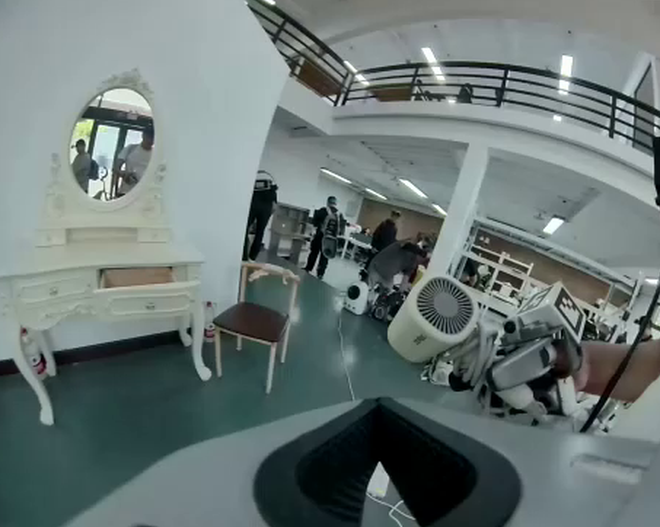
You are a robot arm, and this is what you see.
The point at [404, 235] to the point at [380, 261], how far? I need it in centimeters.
252.2 cm.
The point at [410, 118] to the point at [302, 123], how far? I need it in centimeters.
155.0 cm.
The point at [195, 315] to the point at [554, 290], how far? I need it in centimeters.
142.5 cm.
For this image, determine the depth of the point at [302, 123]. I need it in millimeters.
3114 mm.
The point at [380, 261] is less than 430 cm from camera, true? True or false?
True.
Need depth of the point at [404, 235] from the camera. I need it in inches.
196.3 in.
